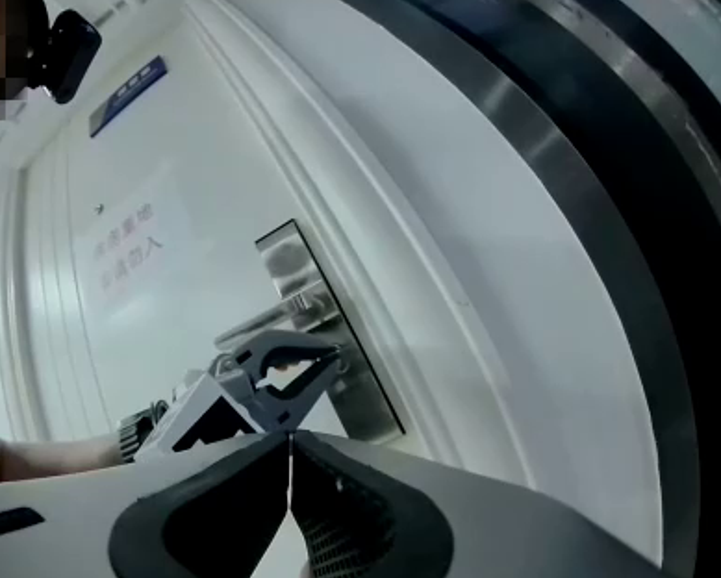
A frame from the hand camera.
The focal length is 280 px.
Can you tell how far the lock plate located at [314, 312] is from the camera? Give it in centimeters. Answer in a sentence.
The lock plate located at [314, 312] sits about 36.6 cm away.
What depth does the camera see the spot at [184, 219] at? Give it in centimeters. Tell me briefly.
Roughly 40.9 cm.
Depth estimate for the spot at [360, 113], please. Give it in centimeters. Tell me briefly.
Estimated at 38.8 cm.
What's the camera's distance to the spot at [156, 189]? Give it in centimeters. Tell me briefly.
About 42.7 cm.
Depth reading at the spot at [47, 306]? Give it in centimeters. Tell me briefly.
Around 40.4 cm.
